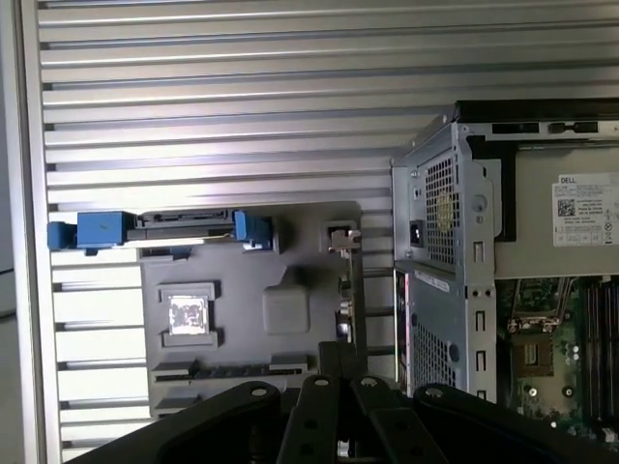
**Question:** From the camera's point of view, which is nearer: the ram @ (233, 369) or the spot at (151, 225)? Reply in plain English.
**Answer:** The spot at (151, 225) is closer to the camera.

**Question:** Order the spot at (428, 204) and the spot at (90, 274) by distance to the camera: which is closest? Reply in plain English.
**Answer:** Going with the spot at (428, 204).

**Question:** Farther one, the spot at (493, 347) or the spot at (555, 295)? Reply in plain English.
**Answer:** The spot at (555, 295) is further away.

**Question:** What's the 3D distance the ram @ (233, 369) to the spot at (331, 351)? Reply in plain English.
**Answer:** Around 0.245 meters.

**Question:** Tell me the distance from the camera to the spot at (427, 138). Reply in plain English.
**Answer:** About 0.261 meters.

